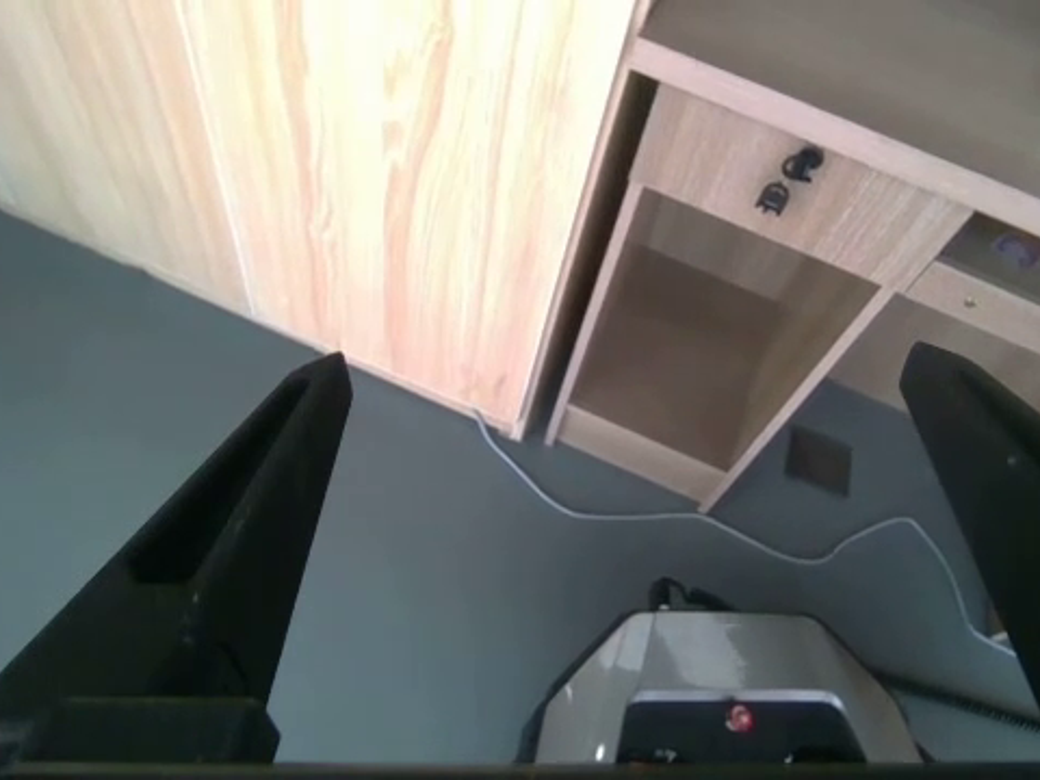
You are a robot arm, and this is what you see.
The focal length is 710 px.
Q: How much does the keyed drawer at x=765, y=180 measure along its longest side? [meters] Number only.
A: 0.294
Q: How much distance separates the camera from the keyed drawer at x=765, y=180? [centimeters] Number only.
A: 65.6
